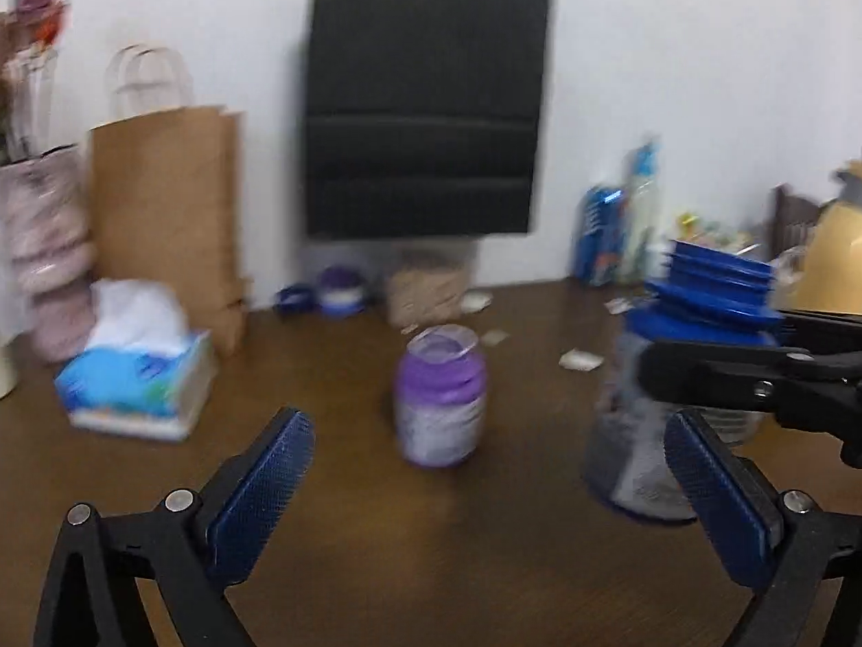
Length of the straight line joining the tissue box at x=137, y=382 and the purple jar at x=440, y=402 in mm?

252

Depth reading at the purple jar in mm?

282

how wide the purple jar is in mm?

67

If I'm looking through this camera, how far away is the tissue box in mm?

248

